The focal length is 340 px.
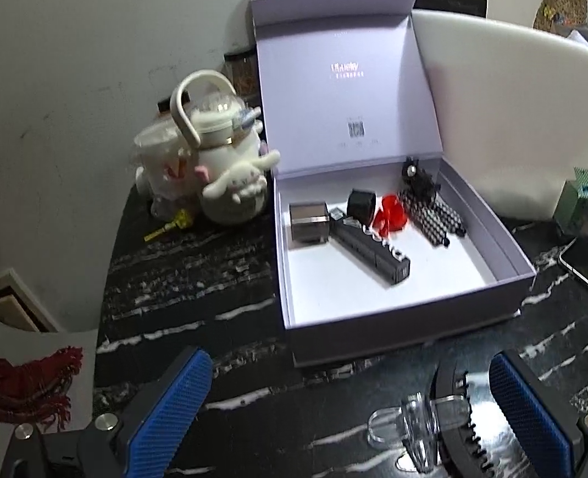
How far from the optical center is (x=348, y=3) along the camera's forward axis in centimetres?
37.3

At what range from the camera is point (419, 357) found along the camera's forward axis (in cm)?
26.5

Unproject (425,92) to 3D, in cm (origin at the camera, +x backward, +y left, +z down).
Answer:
(-39.8, -16.9, -19.9)

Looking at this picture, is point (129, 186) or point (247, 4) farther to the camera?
point (129, 186)

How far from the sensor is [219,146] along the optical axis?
36.8 cm

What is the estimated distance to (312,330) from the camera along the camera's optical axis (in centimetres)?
24.9

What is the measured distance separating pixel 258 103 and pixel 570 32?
61.6cm

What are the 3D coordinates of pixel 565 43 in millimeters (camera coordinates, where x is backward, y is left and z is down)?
(-217, -266, -209)

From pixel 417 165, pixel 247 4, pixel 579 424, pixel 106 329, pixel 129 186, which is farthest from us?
pixel 129 186

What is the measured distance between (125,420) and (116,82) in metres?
0.62

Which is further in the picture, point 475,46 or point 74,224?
point 74,224

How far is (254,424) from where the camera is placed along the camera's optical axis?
0.802ft

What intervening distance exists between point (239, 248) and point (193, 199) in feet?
0.33

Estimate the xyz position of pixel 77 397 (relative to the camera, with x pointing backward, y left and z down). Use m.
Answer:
(-0.572, 0.494, 0.332)

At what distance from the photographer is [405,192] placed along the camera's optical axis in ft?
1.31

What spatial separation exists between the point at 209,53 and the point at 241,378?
52.8cm

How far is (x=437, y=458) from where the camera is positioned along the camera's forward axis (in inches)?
7.45

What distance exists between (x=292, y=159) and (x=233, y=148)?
77mm

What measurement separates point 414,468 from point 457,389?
0.07m

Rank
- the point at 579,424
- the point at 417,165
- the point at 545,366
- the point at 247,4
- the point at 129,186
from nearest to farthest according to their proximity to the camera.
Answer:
1. the point at 579,424
2. the point at 545,366
3. the point at 417,165
4. the point at 247,4
5. the point at 129,186

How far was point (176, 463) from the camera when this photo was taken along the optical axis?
22.3 centimetres

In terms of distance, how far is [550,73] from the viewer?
0.25m
